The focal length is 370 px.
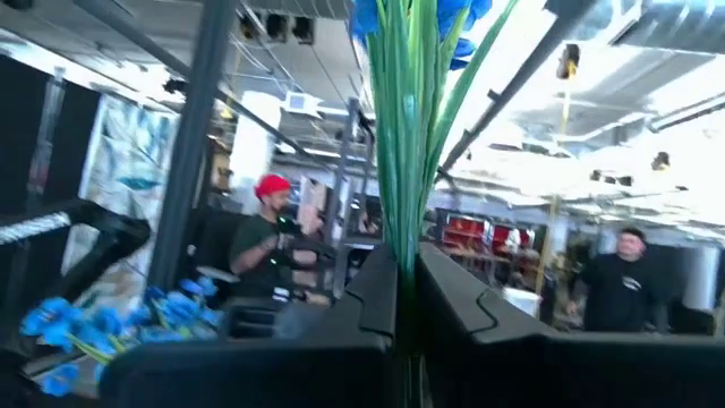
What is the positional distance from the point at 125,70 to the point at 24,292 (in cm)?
271.8

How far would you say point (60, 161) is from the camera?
2092 millimetres

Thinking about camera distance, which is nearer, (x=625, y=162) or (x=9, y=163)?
(x=9, y=163)

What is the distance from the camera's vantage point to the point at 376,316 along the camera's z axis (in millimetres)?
64

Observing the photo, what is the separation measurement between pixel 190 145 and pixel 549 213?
198.80 inches

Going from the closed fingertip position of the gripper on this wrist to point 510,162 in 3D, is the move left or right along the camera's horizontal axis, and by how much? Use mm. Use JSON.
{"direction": "right", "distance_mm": 1973}

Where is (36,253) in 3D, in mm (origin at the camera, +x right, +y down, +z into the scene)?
(-1889, 300, 2103)

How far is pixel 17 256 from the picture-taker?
6.617 feet

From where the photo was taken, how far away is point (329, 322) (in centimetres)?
6.3

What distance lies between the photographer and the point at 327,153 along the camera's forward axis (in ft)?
16.147

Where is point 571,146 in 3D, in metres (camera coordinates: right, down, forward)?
(2.779, -0.728, 4.805)

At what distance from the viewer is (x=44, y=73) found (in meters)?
1.957

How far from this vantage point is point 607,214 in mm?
4637

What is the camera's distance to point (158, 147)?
2689 millimetres

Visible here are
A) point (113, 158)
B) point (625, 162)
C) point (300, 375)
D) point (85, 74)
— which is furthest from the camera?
point (625, 162)

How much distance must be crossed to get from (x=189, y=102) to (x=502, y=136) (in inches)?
192.21

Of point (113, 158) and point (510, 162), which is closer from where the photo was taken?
point (113, 158)

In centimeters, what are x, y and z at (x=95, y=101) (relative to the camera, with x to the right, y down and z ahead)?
(-164.3, -62.0, 223.7)

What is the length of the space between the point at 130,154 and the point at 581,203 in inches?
195.72

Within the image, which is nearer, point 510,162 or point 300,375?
point 300,375

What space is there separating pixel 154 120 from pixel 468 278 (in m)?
3.023

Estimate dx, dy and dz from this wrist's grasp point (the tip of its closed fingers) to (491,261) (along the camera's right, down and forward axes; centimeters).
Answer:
(167.7, 75.5, 464.5)

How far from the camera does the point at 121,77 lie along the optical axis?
12.743 feet

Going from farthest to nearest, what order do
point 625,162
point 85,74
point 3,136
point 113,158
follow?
point 625,162, point 85,74, point 113,158, point 3,136

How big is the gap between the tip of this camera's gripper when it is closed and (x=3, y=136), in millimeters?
2507

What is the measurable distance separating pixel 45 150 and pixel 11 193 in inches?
11.09

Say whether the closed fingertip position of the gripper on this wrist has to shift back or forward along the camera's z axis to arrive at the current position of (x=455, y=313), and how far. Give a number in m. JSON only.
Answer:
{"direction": "back", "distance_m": 0.044}
